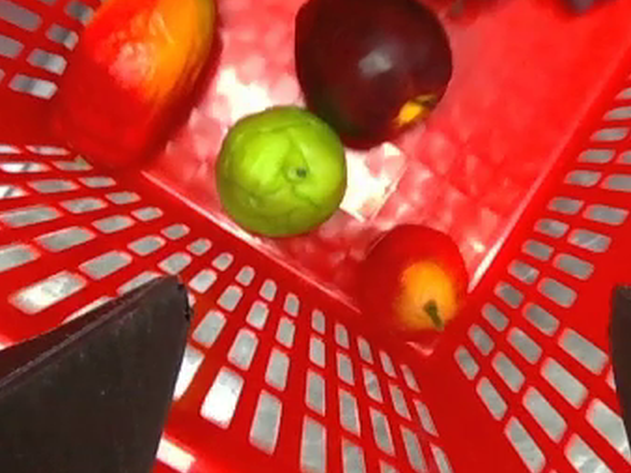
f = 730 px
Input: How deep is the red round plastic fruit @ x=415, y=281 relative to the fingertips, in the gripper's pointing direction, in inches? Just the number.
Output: 4.5
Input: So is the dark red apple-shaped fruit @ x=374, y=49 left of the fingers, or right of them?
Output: left
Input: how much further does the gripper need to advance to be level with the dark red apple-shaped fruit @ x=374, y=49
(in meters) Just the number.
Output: 0.197
